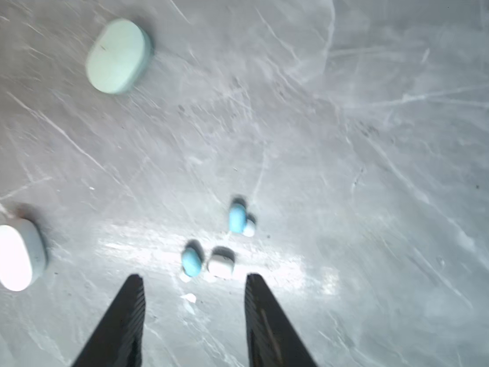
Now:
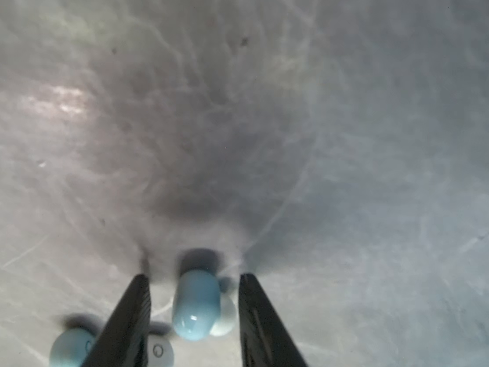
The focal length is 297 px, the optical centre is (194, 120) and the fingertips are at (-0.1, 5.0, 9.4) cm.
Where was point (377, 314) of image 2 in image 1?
[336, 243]
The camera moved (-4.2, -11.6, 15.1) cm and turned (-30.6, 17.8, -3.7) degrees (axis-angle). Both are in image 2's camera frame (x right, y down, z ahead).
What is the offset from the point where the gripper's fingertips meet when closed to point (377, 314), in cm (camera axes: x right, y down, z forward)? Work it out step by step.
In image 1: (336, 243)
Lens distortion: small
Without the rotation = (336, 243) rotated by (30.6, -17.8, 3.7) degrees = (225, 78)
Parallax in y = 78 - 314 = -236 px
Pixels from centre = 78 - 120 = -42 px
Depth = (focal length * move down - pixels from centre * move ahead) / parallax = (297 * (-11.6) - (-42) * 15.1) / (-236) = (-3445.2 - (-634.2)) / (-236) = -2811 / (-236) = 11.9 cm
Right of the camera ≈ 7.4 cm
Down from the camera ≈ 7.3 cm
From the fingertips = (right, down, depth) - fingertips = (7.4, 7.3, 11.9) - (-0.1, 5.0, 9.4) = (7.5, 2.3, 2.5) cm
If I closed now, would that point be between the fingertips? no
